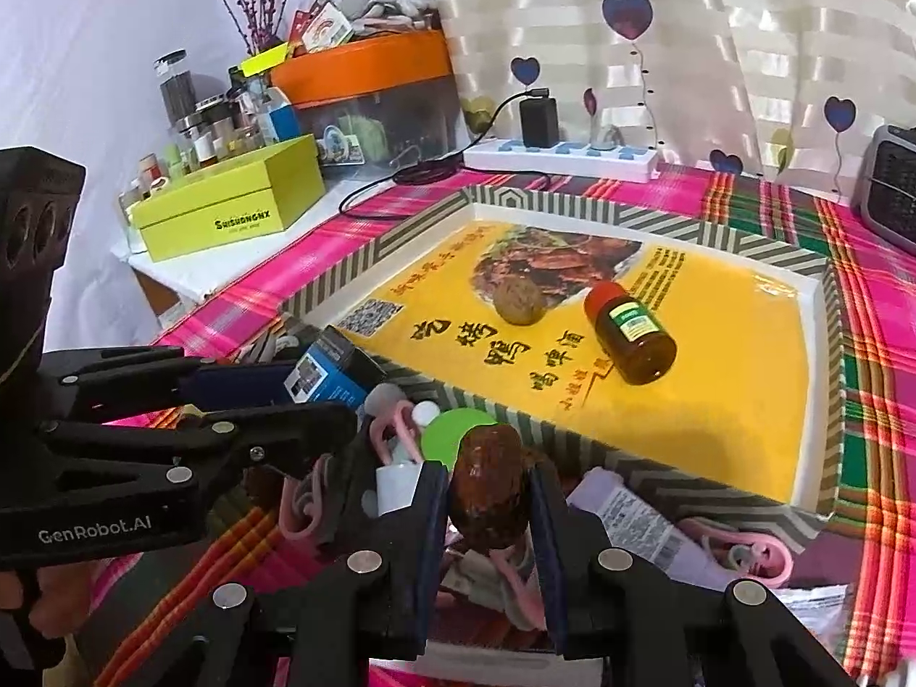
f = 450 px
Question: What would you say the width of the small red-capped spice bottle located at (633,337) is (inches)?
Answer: 1.2 in

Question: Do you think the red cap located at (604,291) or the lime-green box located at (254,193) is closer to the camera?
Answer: the red cap

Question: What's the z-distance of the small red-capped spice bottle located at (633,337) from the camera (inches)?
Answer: 8.1 in

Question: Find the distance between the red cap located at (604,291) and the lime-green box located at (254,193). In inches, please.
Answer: 17.9 in

